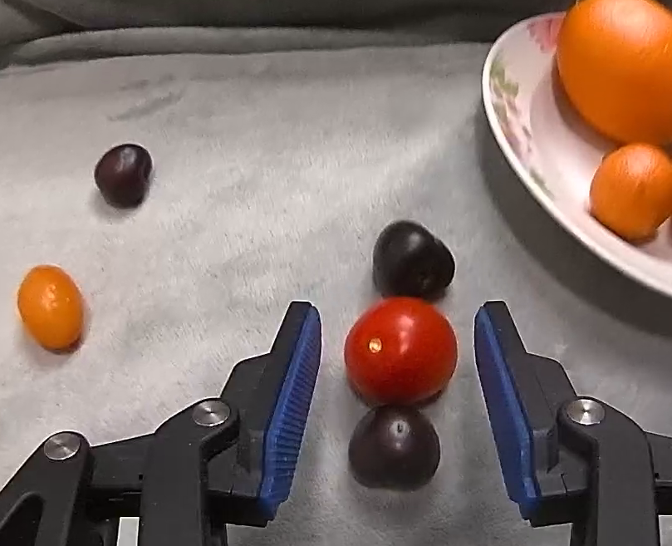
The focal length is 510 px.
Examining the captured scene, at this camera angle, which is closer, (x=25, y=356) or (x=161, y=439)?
(x=161, y=439)

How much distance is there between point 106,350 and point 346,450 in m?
0.084

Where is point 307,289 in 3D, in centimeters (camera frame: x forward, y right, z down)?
(17.3, -1.0, 0.6)

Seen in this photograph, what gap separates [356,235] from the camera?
0.185 meters

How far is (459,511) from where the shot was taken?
13.5 cm

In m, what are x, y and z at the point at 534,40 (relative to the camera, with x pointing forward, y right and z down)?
(0.213, 0.095, -0.110)

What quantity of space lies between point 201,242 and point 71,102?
113mm

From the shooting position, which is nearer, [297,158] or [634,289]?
[634,289]

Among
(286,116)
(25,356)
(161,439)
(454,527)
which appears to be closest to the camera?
(161,439)

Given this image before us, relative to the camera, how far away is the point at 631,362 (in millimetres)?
156

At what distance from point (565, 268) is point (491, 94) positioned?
73 millimetres

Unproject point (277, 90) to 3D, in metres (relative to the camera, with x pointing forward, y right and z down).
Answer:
(0.225, -0.029, -0.083)

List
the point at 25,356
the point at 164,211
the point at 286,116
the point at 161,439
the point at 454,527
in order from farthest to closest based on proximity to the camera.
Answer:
the point at 286,116 → the point at 164,211 → the point at 25,356 → the point at 454,527 → the point at 161,439

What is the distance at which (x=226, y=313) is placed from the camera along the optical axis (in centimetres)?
16.8

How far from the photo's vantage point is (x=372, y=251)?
17.0 centimetres

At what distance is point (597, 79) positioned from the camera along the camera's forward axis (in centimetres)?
18.1

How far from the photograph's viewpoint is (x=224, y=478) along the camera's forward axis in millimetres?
76

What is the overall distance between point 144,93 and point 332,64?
94 millimetres

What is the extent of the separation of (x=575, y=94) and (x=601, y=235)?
0.079 metres

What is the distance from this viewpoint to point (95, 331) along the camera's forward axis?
0.162 m

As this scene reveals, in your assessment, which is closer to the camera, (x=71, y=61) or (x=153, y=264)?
(x=153, y=264)

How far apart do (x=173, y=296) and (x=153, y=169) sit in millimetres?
60

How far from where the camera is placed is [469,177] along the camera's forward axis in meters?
0.200
